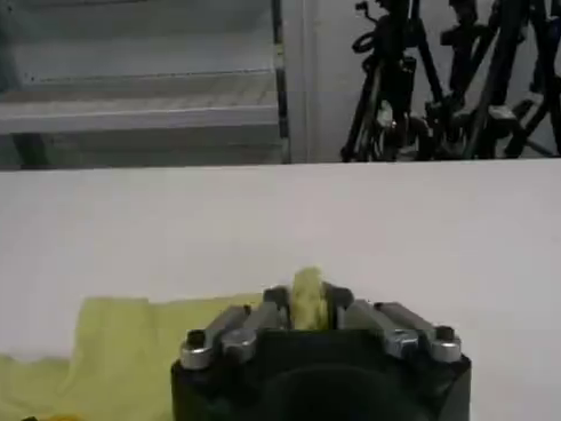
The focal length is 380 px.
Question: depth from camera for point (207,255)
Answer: 10.7 inches

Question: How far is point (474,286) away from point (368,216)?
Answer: 3.9 inches

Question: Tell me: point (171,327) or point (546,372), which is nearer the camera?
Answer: point (546,372)

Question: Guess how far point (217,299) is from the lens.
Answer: 9.2 inches

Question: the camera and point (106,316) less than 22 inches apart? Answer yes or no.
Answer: yes

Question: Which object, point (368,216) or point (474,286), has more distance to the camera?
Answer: point (368,216)

